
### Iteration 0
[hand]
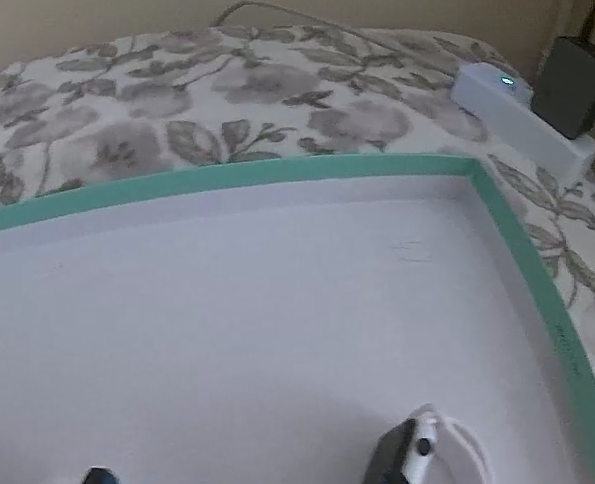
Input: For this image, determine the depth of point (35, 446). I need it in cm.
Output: roughly 14.7 centimetres
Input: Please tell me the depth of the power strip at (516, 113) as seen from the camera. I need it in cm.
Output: roughly 29.7 centimetres
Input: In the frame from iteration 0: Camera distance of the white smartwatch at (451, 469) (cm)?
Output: roughly 15.1 centimetres

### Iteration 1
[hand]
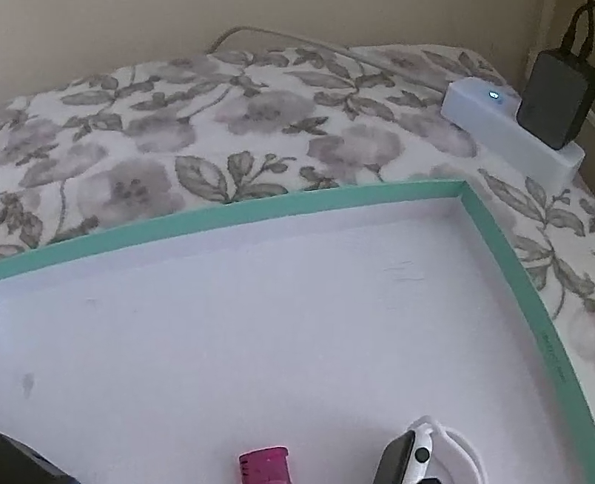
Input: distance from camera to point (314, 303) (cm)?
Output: roughly 22.9 centimetres
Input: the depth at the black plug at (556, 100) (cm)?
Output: roughly 27.3 centimetres
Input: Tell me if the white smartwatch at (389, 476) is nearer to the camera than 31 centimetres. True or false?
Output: true

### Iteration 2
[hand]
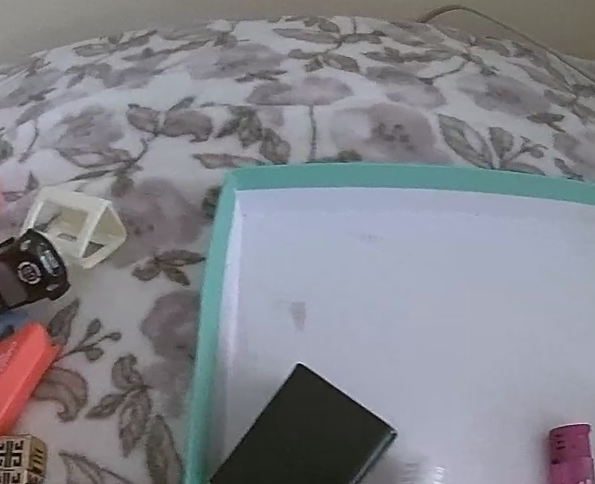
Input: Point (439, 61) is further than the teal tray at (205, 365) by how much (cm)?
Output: roughly 19.3 centimetres
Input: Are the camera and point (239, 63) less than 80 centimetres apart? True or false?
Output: true
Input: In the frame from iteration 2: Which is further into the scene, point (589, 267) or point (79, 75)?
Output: point (79, 75)
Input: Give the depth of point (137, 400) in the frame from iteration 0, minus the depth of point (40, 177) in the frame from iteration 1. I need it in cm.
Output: -14.3 centimetres
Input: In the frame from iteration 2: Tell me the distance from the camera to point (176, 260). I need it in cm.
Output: roughly 22.4 centimetres
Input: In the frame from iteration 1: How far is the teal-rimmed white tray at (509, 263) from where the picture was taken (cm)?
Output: roughly 22.6 centimetres
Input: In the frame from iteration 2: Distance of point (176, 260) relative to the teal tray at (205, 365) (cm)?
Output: roughly 8.0 centimetres
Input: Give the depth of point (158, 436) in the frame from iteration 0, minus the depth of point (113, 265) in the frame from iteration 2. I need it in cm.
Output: -6.9 centimetres
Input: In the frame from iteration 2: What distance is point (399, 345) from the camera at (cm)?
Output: roughly 18.6 centimetres
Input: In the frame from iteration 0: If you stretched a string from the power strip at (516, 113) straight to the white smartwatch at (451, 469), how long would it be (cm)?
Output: roughly 25.3 centimetres
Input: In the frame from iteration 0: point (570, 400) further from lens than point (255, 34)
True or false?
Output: false
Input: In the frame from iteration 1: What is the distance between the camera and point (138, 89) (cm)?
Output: roughly 38.6 centimetres
